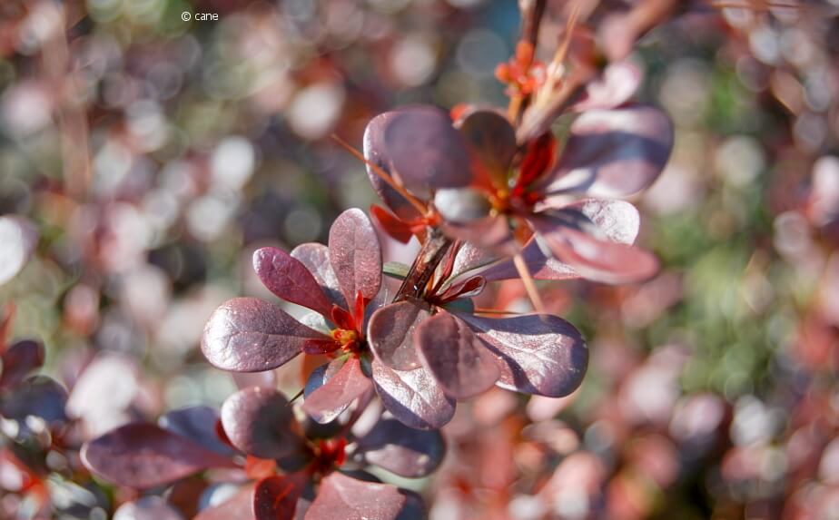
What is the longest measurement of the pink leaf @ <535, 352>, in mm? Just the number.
16

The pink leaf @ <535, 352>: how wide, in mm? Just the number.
10

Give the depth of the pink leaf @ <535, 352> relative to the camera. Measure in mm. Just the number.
116

